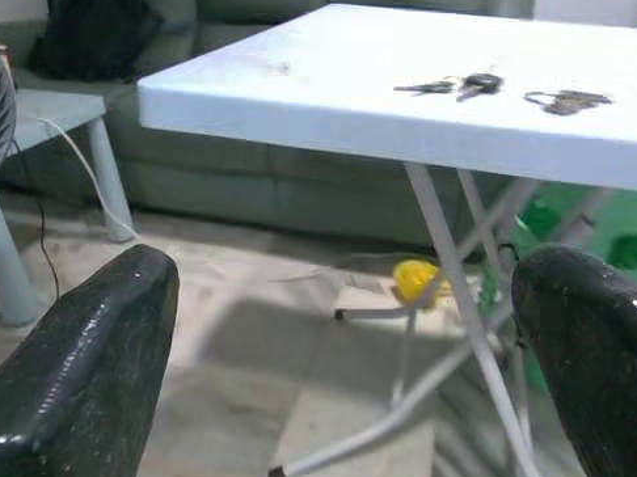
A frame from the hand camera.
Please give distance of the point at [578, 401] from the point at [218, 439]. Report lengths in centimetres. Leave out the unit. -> 102.6
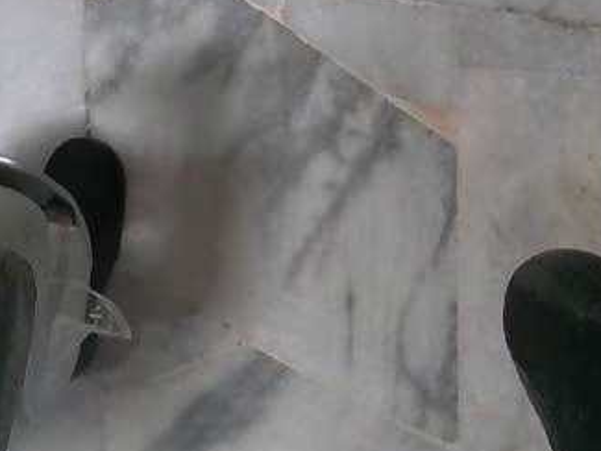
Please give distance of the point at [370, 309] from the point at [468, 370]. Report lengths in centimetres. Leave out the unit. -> 10.5
